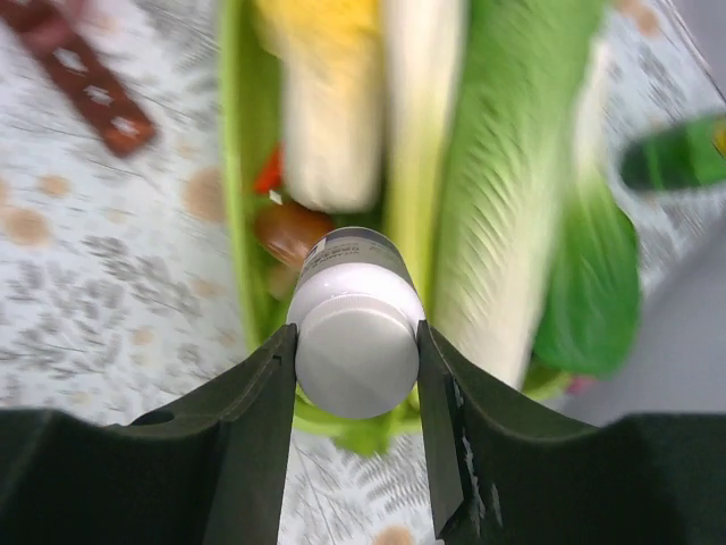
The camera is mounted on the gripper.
### Pixel (631, 332) or the white bottle located at (355, 341), which one's closer?
It looks like the white bottle located at (355, 341) is nearer.

### For my depth test, please say which of pixel (221, 483) and pixel (447, 325) is the farther object.
Pixel (447, 325) is the farther one.

### I want to know how far pixel (599, 139) is from the camera. Measure in metres.
Pixel (599, 139) sits about 0.297 meters away.

### What distance separates pixel (465, 475) from the white bottle located at (355, 341) (metres)?
approx 0.060 meters

### 0.2 meters — is pixel (465, 475) closer than that to the camera? True or false?
true

